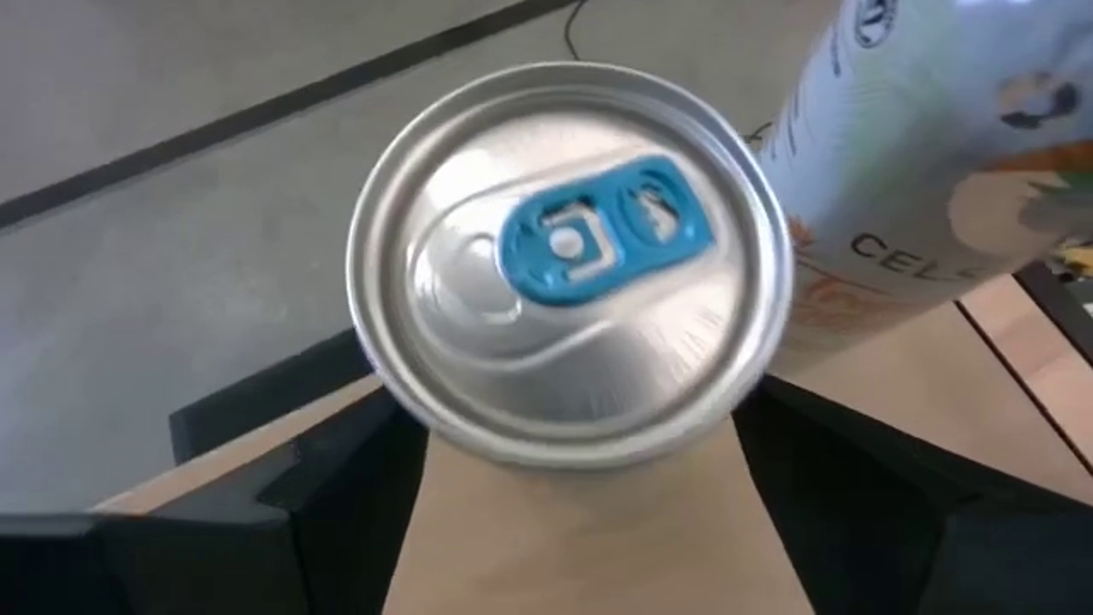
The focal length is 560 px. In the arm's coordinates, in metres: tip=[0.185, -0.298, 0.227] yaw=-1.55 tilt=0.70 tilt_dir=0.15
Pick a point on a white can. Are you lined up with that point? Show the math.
White can: pixel (931, 146)
Going straight down, the gripper lands at: (598, 402)
Error right in the picture ~ 0.050 m
Error up in the picture ~ 0.030 m
Picture right, in the arm's axes = (cos(yaw), sin(yaw)) = (cos(-1.55), sin(-1.55)) = (0.021, -1.000)
Picture up, in the arm's axes = (-sin(yaw), cos(yaw)) = (1.000, 0.021)
Move = error right * picture right + error up * picture up = 0.050 * (0.021, -1.000) + 0.030 * (1.000, 0.021) = (0.031, -0.049) m
Goal = tip + move = (0.185, -0.298) + (0.031, -0.049) = (0.216, -0.347) m
Distance to move = sqrt(0.031**2 + (-0.049)**2) = 0.058 m
Lined up (within 0.02 m)? 0.058 >= 0.02, so no
